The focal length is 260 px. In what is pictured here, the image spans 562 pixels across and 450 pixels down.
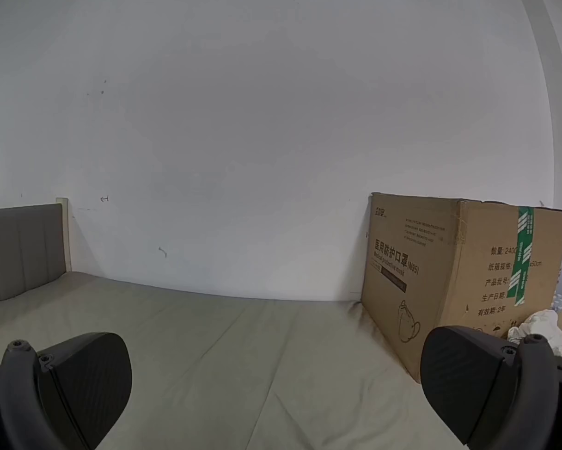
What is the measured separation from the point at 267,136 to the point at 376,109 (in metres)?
0.514

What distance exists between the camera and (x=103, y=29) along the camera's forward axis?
0.968 meters

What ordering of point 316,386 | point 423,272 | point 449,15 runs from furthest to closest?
point 449,15, point 423,272, point 316,386

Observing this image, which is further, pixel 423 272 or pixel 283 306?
pixel 283 306

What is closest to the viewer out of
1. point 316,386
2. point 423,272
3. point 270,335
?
point 316,386

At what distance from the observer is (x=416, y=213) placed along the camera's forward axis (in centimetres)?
72.0

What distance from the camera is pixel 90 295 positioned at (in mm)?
905

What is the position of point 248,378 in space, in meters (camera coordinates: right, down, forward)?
(-0.083, 0.397, 0.608)

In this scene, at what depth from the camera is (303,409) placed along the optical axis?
50.4 centimetres

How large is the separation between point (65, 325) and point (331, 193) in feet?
3.767

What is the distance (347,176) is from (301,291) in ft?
1.812

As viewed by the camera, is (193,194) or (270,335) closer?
(270,335)

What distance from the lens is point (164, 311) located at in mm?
905

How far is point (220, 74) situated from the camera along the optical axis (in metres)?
1.033

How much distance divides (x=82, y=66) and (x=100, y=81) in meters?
0.210

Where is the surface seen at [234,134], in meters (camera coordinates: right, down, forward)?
(-0.201, -0.388, 1.072)

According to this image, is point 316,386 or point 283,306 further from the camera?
point 283,306

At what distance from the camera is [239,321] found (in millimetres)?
912

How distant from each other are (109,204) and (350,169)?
114.6cm

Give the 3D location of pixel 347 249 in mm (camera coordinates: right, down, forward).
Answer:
(296, 110, 1149)

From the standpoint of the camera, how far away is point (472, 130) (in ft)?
3.521

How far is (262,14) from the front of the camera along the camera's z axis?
3.249ft

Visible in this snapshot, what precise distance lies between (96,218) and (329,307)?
1.187 meters
